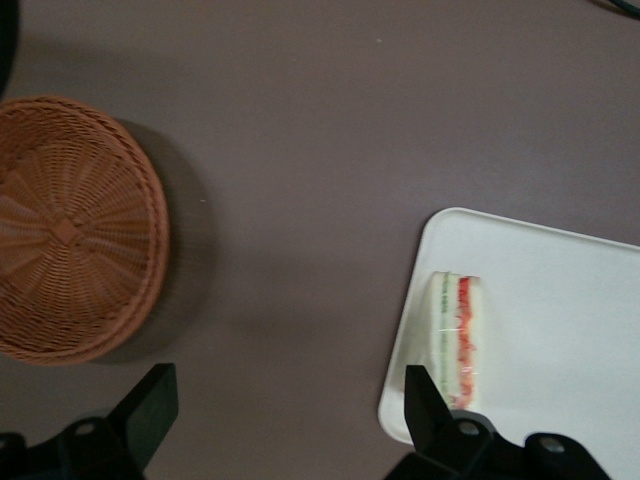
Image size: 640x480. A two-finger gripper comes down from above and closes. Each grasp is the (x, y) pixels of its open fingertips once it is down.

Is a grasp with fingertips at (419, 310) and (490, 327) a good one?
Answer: Yes

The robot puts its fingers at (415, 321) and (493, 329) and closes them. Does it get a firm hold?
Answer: Yes

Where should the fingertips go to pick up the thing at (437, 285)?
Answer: [[408, 327], [496, 352]]

